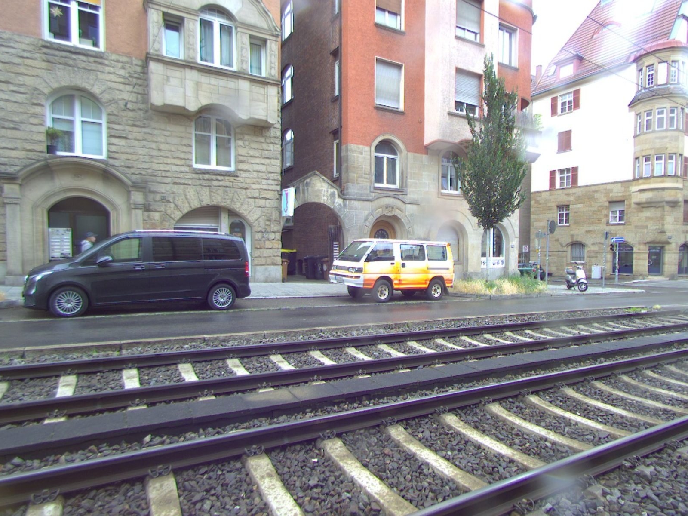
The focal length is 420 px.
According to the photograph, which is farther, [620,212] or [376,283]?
[620,212]

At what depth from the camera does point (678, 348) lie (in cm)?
706

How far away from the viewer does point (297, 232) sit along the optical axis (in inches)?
881

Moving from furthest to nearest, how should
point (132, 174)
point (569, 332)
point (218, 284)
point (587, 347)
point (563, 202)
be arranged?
point (563, 202) → point (132, 174) → point (218, 284) → point (569, 332) → point (587, 347)

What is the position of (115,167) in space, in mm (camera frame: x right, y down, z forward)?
(-7067, -2687, 13382)

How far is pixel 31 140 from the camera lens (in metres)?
12.6

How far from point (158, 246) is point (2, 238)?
234 inches

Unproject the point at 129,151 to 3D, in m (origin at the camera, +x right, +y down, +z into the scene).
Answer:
(-6.90, -3.30, 13.89)

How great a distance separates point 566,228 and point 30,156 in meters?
38.2

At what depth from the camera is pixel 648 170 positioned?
31.2 meters

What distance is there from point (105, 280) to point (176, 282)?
1.44m

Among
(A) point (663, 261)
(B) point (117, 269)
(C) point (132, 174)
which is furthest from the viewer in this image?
(A) point (663, 261)

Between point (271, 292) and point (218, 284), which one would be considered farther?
point (271, 292)

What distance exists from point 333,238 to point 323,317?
8725 millimetres

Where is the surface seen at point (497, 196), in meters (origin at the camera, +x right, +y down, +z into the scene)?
(6.02, -2.30, 16.37)

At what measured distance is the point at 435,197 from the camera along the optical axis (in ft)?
66.3

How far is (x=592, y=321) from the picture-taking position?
1049 cm

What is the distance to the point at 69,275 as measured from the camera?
30.2ft

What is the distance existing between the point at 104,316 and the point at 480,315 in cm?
844

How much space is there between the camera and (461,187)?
1720 centimetres

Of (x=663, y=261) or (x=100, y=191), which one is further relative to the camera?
(x=663, y=261)

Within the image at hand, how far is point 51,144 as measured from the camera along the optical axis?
511 inches

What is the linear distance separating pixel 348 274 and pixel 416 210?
810 centimetres
